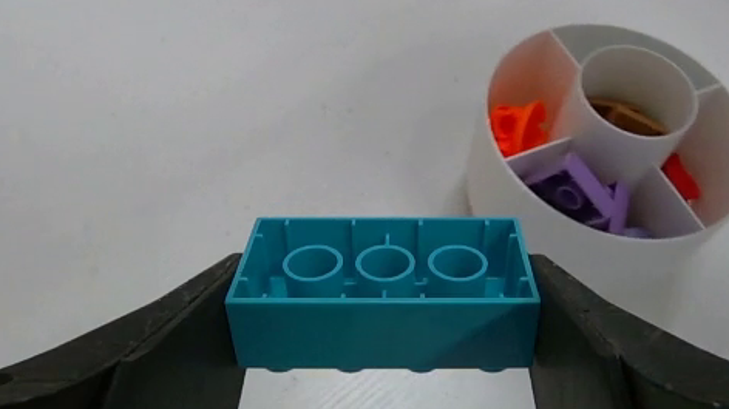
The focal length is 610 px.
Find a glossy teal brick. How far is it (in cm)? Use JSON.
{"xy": [382, 290], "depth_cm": 12.9}
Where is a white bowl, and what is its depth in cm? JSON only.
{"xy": [613, 155], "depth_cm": 30.2}
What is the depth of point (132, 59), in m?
0.443
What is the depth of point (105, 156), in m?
0.397
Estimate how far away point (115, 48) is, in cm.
44.7
